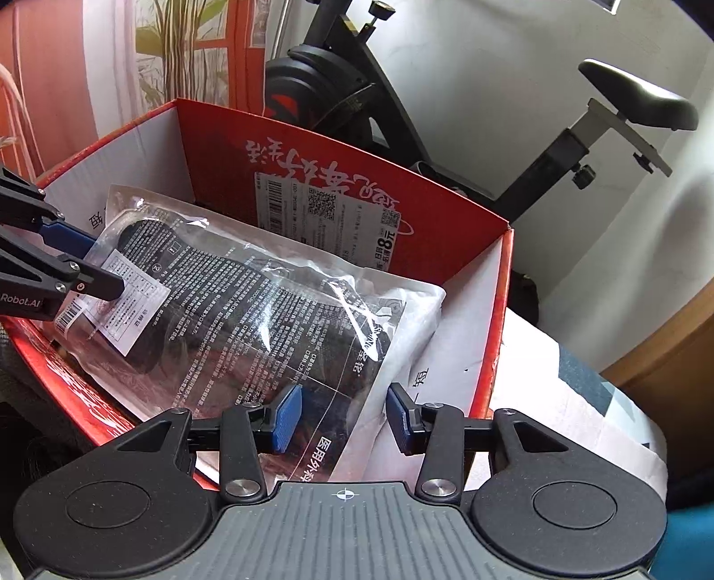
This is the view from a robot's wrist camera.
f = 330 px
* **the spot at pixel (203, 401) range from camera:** 0.15 metres
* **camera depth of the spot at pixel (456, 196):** 0.21 metres
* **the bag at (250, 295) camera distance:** 0.17 metres
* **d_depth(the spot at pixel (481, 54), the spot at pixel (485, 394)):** 0.49 metres
